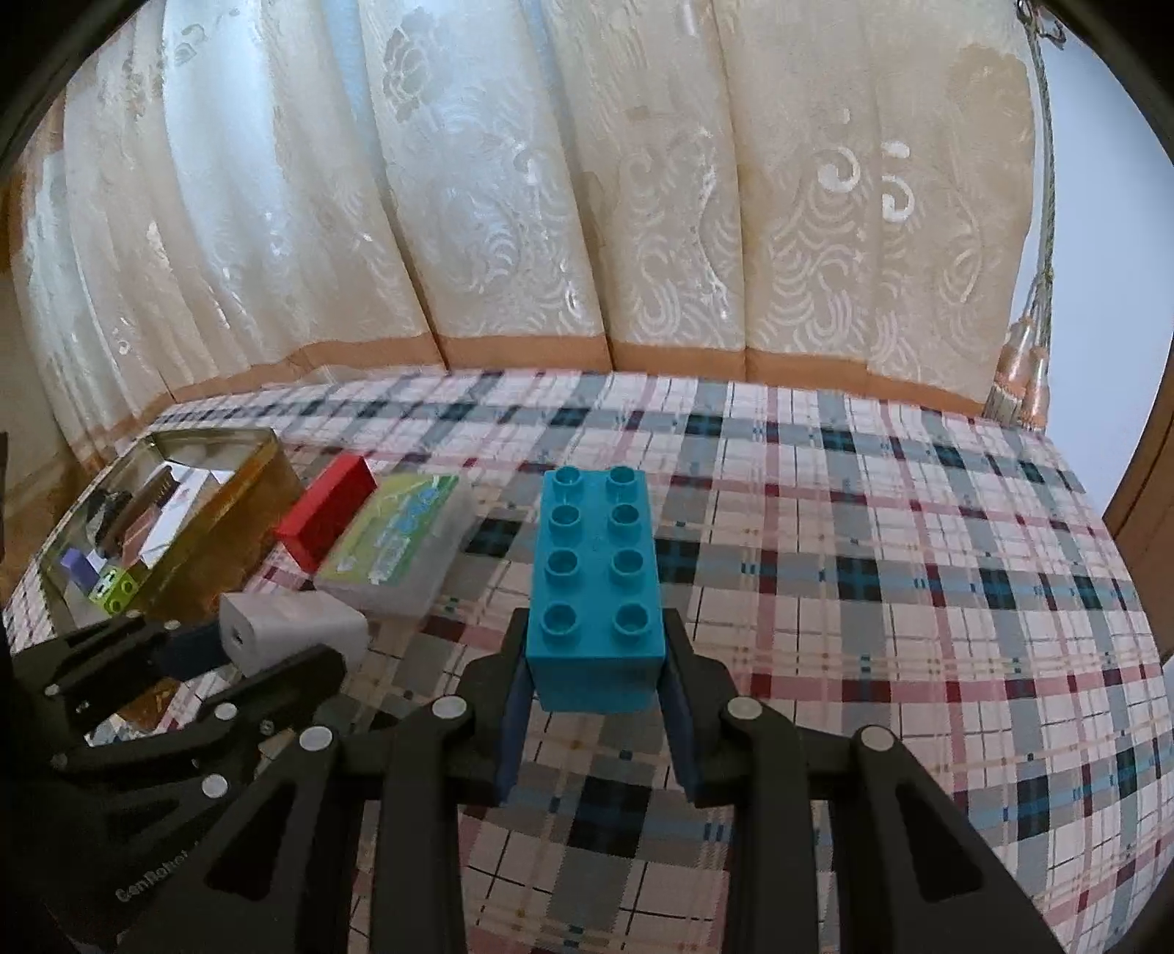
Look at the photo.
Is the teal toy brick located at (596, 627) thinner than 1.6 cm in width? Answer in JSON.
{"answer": false}
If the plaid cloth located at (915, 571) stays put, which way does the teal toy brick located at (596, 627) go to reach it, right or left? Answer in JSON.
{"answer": "right"}
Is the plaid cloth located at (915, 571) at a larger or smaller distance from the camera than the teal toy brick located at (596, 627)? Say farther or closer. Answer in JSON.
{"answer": "farther"}
